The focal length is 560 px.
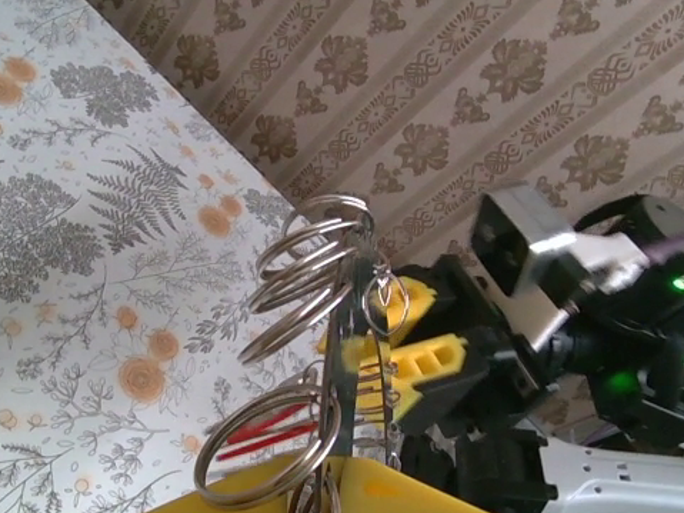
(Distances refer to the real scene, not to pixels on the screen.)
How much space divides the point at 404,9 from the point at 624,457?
0.50m

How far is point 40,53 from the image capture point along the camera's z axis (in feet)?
1.84

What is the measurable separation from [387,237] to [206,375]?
0.37 m

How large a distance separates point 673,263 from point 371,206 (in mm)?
493

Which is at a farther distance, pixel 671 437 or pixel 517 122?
pixel 517 122

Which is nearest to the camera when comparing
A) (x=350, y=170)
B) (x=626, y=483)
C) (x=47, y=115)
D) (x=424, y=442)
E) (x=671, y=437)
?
(x=671, y=437)

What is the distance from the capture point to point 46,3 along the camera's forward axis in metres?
0.61

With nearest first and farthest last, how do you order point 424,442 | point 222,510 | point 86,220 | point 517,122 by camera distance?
1. point 222,510
2. point 86,220
3. point 424,442
4. point 517,122

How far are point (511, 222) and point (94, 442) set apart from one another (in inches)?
12.63

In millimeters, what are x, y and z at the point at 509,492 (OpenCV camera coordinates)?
(135, 191, 452)

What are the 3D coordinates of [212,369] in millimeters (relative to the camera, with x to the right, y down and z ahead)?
(-117, 102, 491)

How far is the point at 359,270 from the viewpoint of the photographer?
10.5cm

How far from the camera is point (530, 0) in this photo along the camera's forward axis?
23.51 inches

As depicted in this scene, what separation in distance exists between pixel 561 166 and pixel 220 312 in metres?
0.43

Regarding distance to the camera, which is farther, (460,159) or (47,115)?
(460,159)

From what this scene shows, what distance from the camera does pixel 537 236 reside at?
0.25 m

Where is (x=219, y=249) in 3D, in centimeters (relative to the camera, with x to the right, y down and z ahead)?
(-13.1, -0.7, 58.5)

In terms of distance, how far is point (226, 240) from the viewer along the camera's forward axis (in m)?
0.60

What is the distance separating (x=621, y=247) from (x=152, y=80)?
0.57 m

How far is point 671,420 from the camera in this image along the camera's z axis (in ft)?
1.10

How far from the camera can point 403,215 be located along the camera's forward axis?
2.467ft

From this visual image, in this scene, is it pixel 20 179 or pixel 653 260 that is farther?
pixel 20 179

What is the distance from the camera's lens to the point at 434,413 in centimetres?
27.5
